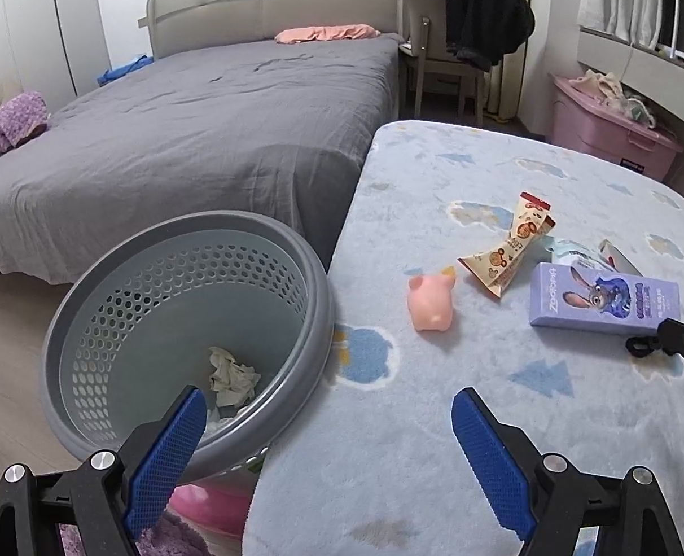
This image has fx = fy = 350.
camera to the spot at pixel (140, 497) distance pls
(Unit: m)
0.058 m
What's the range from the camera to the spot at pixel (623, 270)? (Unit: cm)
25.8 cm
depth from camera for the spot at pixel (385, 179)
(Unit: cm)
41.0 cm
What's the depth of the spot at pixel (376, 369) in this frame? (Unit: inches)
9.0 in
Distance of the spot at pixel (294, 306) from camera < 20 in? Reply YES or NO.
YES
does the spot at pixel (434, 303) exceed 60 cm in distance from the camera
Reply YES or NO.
NO
